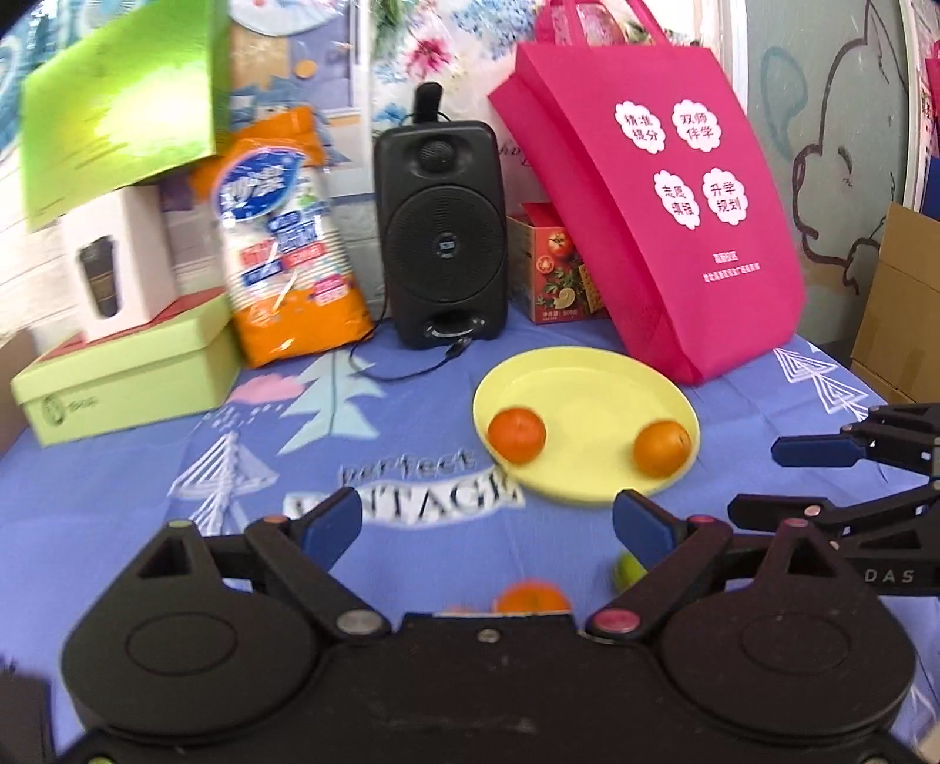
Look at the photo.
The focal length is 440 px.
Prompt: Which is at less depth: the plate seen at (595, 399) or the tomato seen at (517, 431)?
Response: tomato

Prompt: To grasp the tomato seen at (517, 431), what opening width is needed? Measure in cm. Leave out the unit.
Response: 4

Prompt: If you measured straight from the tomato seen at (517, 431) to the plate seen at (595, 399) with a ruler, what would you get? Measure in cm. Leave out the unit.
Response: 11

